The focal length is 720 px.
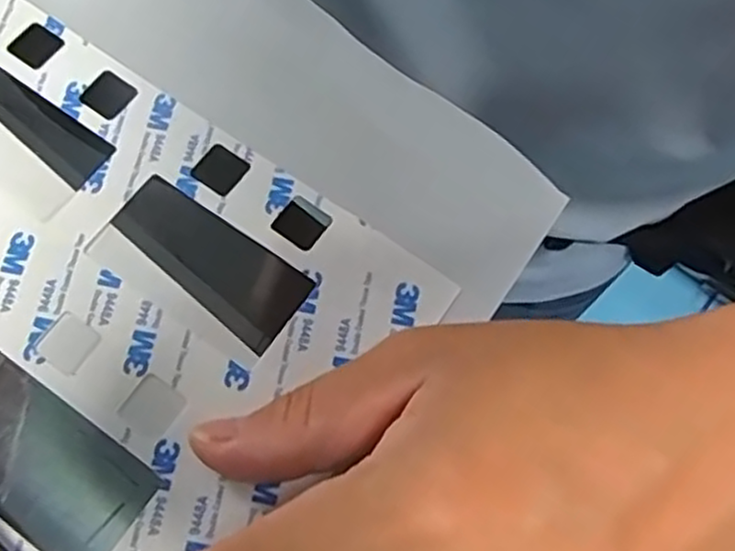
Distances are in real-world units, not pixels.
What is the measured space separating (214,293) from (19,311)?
2.11 inches

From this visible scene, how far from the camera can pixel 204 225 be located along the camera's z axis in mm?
207

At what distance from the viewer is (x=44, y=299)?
19.4 centimetres

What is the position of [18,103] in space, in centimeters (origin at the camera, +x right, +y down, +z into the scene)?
(-10.7, -5.3, 21.7)

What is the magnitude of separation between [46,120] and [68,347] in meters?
0.07

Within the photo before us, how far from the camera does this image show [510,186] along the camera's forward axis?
22.0 centimetres

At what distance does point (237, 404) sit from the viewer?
0.19 metres

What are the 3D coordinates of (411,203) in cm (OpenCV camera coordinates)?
(1.3, -2.1, 22.0)

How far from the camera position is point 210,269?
0.662ft

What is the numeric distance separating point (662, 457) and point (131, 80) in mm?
182

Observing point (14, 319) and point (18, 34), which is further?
point (18, 34)

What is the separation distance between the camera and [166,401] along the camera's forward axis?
0.19 metres

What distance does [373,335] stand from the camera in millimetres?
199

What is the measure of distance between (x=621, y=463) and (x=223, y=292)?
112 mm

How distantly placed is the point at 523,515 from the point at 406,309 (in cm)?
8.3

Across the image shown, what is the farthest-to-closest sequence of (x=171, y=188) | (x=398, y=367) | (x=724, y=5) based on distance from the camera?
(x=724, y=5), (x=171, y=188), (x=398, y=367)

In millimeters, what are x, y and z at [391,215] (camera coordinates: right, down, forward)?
(7, -18, 219)

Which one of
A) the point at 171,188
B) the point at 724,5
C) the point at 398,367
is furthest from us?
the point at 724,5

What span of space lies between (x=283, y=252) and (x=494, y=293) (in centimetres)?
6.1

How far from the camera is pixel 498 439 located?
0.14 meters

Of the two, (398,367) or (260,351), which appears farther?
(260,351)

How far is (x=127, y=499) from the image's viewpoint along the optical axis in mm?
177

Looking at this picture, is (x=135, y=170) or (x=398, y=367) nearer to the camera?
(x=398, y=367)
